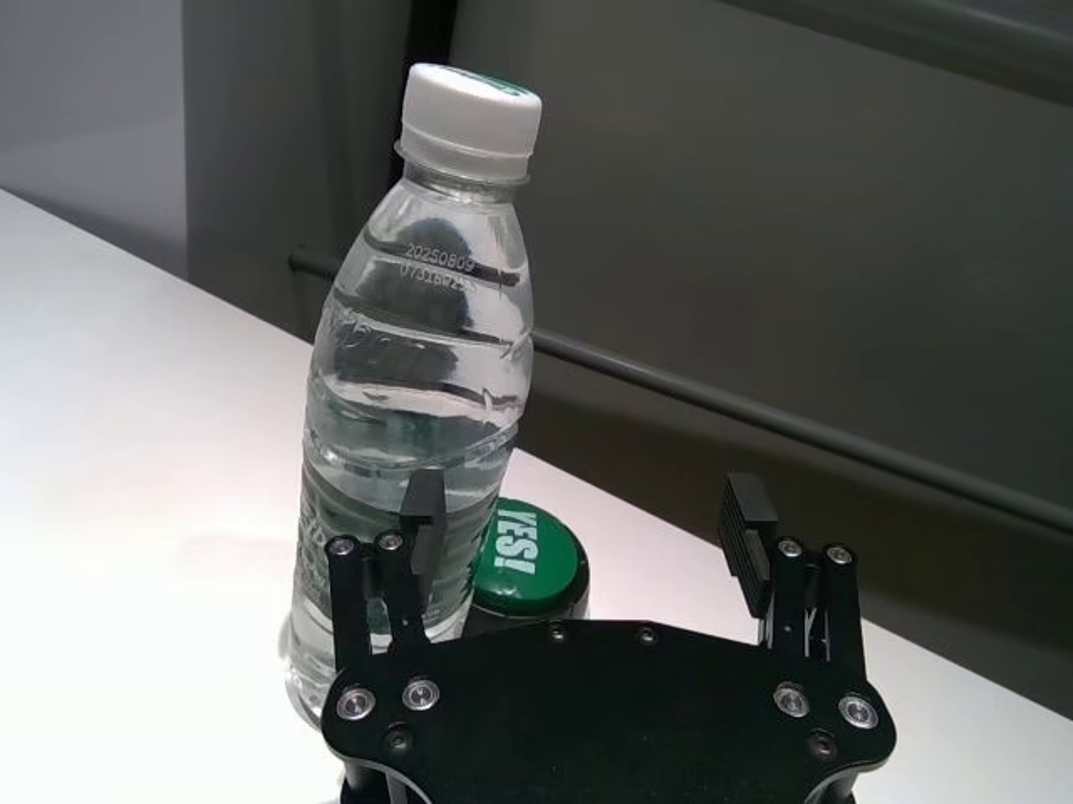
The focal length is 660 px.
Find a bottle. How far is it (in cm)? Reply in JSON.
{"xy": [423, 350], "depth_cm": 16.3}
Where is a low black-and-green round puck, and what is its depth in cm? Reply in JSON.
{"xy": [533, 565], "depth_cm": 29.5}
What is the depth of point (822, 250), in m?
0.73
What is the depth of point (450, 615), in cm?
22.3
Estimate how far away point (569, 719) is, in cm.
9.9
